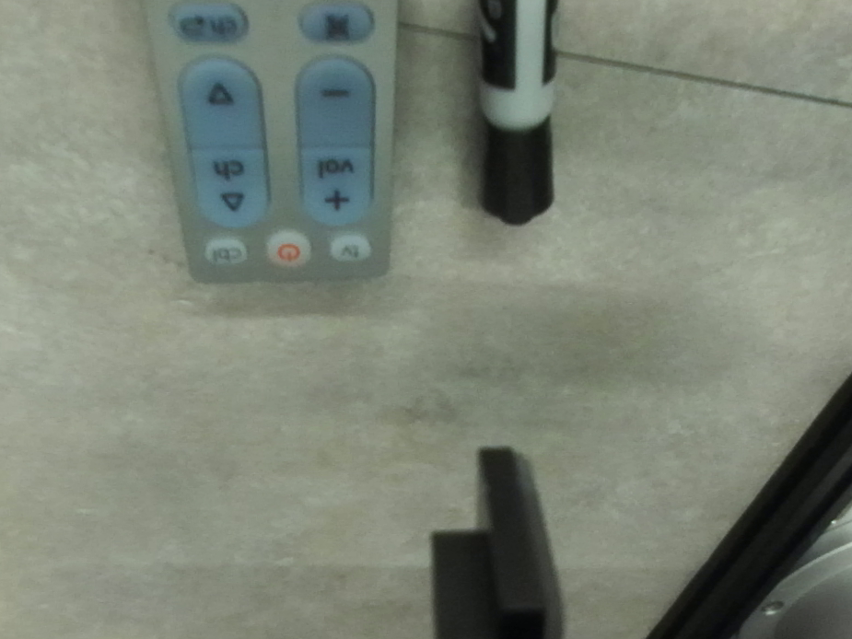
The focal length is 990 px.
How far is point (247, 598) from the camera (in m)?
0.374
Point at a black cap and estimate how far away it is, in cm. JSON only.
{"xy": [518, 148], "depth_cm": 22.1}
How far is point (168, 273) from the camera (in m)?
0.254
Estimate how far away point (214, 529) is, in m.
0.340
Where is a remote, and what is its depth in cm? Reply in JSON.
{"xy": [272, 30], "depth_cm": 18.6}
